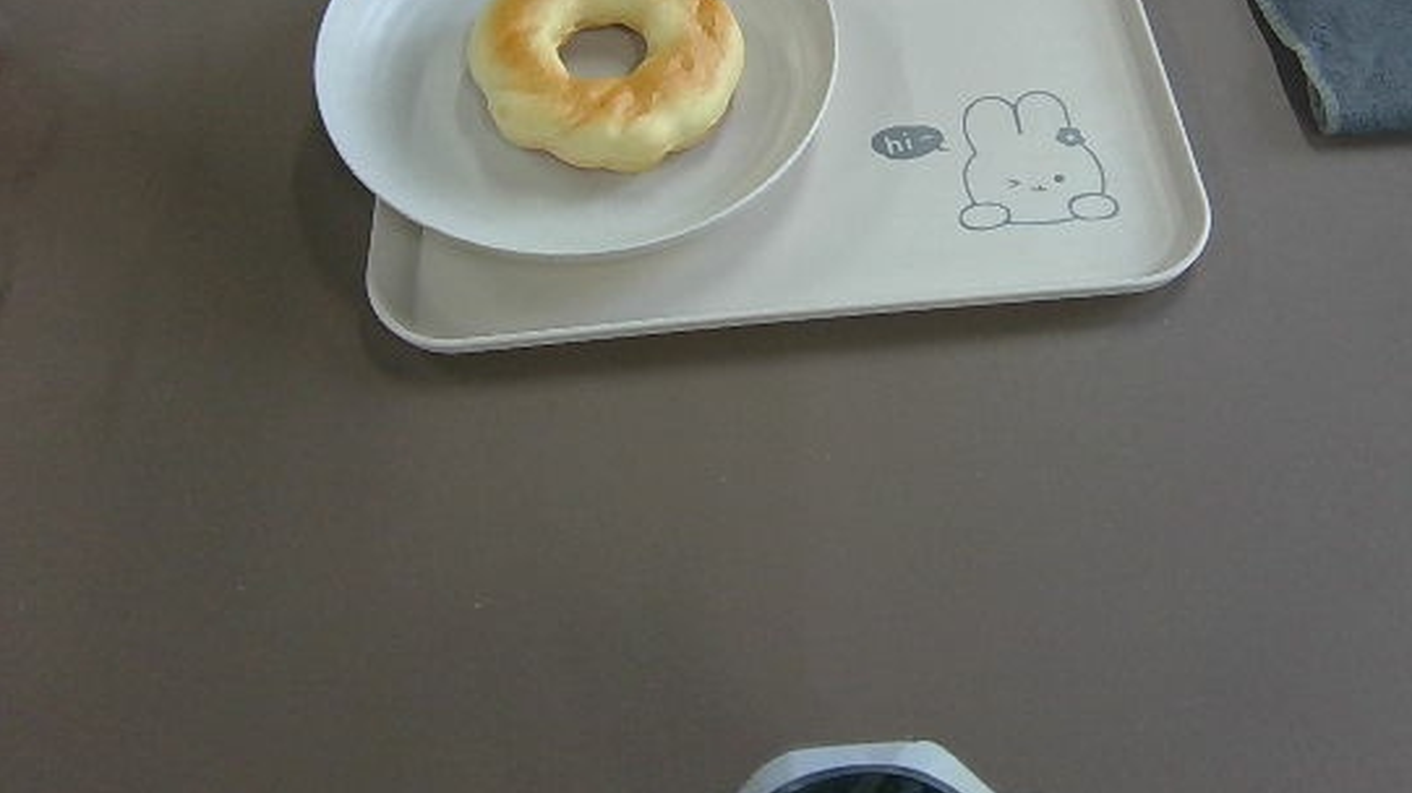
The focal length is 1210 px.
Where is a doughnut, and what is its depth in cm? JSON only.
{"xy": [622, 123], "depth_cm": 44.6}
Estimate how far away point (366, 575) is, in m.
0.391
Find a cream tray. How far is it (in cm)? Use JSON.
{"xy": [1000, 155], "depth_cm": 47.3}
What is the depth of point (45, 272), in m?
0.458
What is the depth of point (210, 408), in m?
0.425
